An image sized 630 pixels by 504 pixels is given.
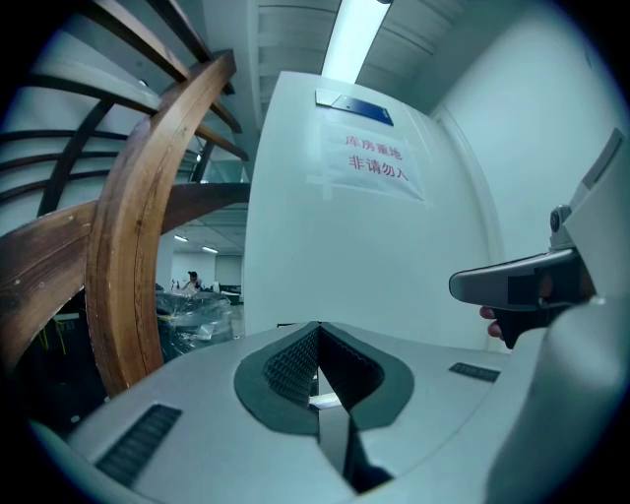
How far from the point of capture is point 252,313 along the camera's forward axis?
22.6 centimetres

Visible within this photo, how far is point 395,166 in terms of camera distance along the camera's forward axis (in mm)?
347

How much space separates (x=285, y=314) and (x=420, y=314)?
306mm

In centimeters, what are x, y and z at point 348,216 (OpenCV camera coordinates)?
(6.5, -7.1, 29.1)

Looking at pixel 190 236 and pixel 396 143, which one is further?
pixel 190 236

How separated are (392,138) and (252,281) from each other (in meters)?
0.550

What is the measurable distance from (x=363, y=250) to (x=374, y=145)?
306 mm

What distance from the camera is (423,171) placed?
1.231 ft

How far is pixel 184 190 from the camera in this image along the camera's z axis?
0.516m

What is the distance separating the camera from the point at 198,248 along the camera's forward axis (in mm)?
3239

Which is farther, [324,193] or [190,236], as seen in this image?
[190,236]

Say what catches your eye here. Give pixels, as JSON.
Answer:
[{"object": "handle", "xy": [325, 402]}]

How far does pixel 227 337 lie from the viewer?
0.841m

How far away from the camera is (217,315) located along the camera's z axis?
2.552 feet

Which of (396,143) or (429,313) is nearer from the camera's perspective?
(429,313)

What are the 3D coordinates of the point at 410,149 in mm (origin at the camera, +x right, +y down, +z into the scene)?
(309, -336, 383)

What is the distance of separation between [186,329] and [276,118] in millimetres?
935

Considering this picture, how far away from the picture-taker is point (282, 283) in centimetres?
24.5
